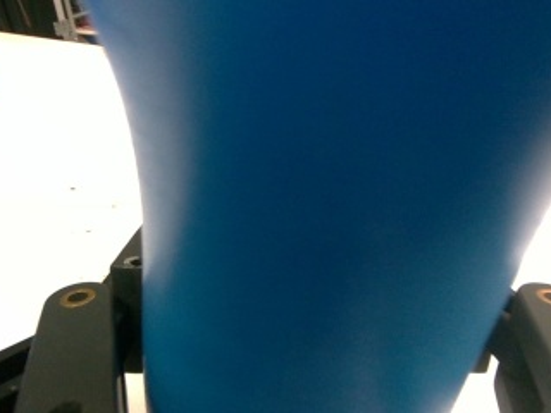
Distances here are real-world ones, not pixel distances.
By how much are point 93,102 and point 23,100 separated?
0.194 feet

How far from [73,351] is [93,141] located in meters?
0.232

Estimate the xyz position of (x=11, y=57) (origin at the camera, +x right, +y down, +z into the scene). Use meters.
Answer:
(-0.280, -0.158, 0.380)

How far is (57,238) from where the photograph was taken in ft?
0.596

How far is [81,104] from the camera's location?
0.303m

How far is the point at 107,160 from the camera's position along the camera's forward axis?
23.9cm

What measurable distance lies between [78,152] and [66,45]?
0.849ft

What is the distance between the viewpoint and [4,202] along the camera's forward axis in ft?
0.653

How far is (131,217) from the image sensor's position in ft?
0.649

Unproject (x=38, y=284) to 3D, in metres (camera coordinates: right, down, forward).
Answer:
(-0.104, 0.035, 0.159)

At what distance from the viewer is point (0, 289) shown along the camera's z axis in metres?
0.155

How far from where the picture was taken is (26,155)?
23.7 cm

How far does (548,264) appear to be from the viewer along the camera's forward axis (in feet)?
0.637

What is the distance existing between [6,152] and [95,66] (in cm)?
17.4

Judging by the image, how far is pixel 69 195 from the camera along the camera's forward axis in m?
0.209

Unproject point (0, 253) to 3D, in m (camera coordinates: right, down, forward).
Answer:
(-0.131, 0.023, 0.171)
